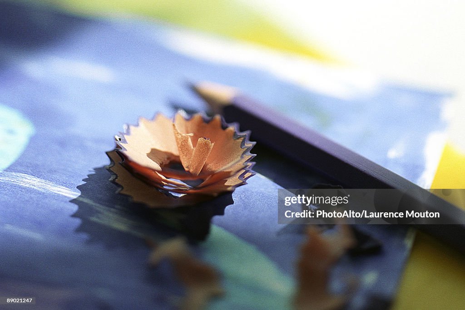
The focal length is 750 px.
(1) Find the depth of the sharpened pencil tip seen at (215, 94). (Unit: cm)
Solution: 14.7 cm
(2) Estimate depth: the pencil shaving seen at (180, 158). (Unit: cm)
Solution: 12.0 cm
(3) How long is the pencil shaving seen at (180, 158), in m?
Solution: 0.022 m
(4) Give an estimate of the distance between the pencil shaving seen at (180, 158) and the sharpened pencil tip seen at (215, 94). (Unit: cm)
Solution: 3.0 cm
